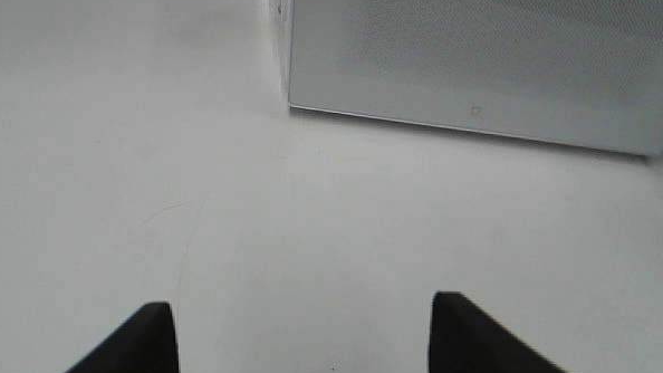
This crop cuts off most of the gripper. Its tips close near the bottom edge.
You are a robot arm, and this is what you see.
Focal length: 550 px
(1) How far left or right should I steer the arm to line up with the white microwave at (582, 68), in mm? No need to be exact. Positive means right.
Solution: 221
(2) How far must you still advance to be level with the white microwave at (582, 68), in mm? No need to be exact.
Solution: 339
